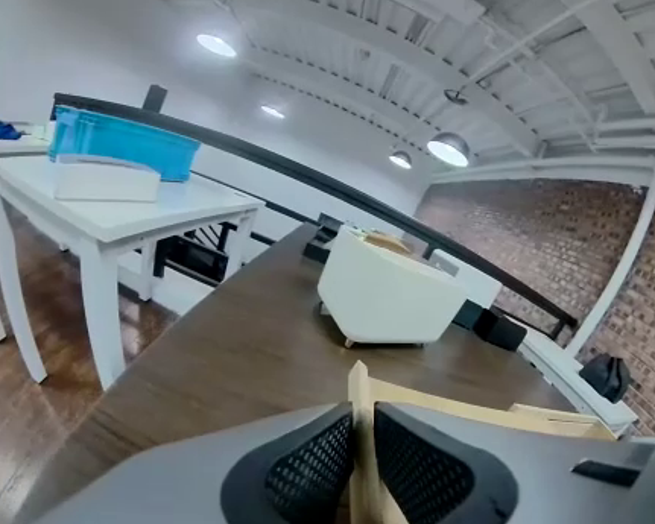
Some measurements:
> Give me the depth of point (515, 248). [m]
2.32 m.
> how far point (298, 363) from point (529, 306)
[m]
2.71 m.
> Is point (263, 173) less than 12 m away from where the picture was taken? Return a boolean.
True
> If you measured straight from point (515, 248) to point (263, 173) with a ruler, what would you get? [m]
5.59 m.
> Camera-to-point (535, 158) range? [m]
2.27 m.
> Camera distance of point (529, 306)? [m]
1.84 m.
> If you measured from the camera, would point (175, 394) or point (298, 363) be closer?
Point (175, 394).
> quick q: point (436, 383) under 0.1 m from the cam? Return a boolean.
False
